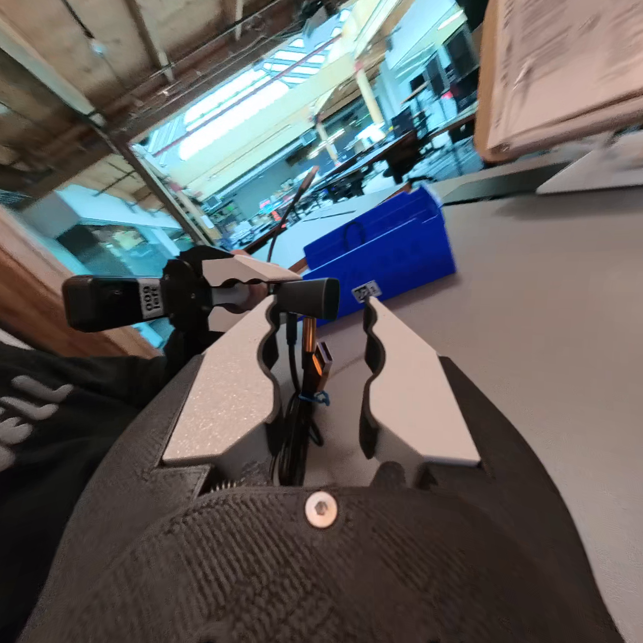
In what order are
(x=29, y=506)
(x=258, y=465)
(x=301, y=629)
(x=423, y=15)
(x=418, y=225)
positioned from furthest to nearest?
1. (x=423, y=15)
2. (x=418, y=225)
3. (x=29, y=506)
4. (x=258, y=465)
5. (x=301, y=629)

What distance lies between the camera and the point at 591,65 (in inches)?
11.69

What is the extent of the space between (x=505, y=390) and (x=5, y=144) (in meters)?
6.00

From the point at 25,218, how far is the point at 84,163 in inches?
49.12

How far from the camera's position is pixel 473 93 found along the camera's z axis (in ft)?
11.53

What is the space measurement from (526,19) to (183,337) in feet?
1.97

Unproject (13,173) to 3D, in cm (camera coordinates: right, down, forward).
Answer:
(-432.7, -207.0, 378.6)

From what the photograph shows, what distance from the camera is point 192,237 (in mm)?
4977

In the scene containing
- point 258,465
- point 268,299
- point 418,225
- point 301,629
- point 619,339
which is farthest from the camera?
point 418,225

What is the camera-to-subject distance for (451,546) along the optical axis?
0.148 feet

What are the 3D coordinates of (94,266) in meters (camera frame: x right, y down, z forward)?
(-3.978, -0.973, 4.737)

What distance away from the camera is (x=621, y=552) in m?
0.13

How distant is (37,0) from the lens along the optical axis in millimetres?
2461

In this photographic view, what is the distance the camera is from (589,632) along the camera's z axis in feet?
0.13

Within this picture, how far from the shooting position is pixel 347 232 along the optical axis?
1.907 feet

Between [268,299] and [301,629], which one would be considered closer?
[301,629]

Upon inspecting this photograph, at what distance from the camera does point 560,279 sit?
0.28 metres

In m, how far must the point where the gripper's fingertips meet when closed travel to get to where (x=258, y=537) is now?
0.12

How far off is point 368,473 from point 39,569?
279 millimetres

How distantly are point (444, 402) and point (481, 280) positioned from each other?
0.34 m

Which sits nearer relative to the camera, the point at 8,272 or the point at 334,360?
the point at 334,360

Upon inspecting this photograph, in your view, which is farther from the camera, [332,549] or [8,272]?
[8,272]

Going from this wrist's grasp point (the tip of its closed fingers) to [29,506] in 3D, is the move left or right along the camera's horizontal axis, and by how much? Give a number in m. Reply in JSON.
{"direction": "left", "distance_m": 0.267}

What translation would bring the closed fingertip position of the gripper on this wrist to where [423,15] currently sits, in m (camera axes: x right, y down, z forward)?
(1.859, -5.587, 4.782)

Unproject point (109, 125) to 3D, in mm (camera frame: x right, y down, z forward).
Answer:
(-3204, -2966, 4074)

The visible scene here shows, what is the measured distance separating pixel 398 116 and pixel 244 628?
4851 mm

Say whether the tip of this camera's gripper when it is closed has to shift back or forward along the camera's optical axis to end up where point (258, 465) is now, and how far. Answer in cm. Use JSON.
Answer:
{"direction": "back", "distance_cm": 8.0}
